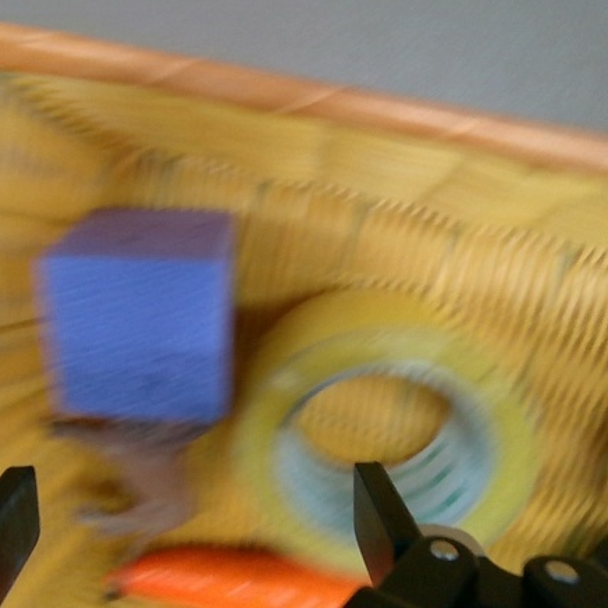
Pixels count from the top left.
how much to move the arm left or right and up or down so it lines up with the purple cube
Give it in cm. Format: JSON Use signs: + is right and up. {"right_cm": -2.0, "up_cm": 5.7}
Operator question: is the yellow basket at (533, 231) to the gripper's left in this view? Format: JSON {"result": false}
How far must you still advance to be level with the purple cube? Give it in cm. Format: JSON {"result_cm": 1.3}
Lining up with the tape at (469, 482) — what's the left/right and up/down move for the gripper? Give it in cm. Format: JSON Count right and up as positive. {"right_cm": 10.3, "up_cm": -2.5}
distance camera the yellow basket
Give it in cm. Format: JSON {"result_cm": 20.5}
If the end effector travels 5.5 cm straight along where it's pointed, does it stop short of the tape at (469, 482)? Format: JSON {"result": false}
